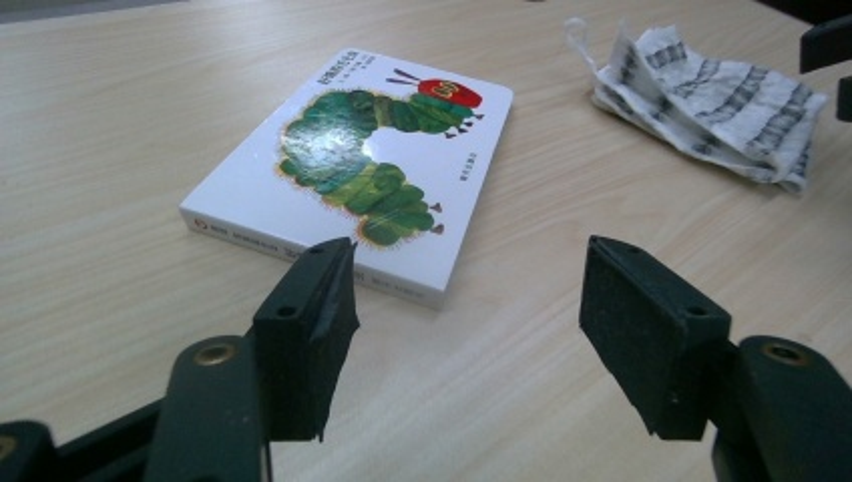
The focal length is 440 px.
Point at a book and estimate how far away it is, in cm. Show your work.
Pixel: (358, 165)
Endpoints: (255, 128), (475, 199)
Size in pixels = √((475 − 255)² + (199 − 128)²) = 231 px
Real size ≈ 12.5 cm
Depth = focal length × real size / size in pixels = 440 × 12.5 / 231 = 23.8 cm
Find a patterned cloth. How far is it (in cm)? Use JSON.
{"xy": [722, 107], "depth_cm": 31.0}
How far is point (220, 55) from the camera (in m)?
0.31
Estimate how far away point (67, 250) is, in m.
0.19
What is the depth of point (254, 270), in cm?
19.7
